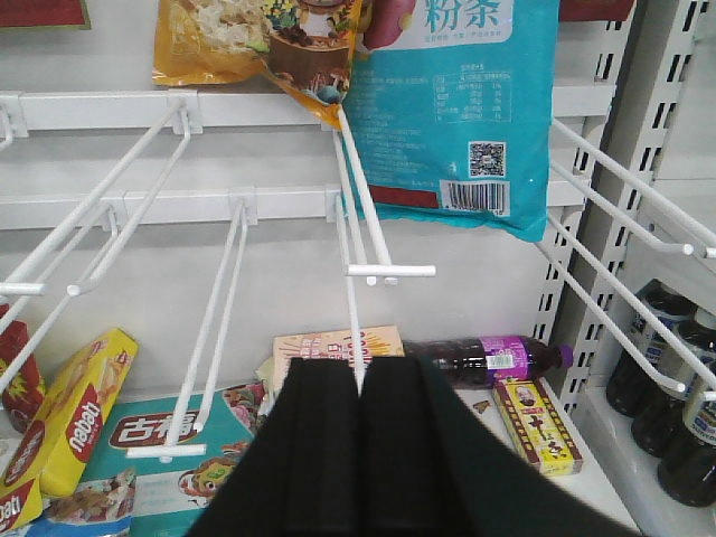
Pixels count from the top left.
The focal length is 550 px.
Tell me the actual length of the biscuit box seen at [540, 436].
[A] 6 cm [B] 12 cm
[B] 12 cm
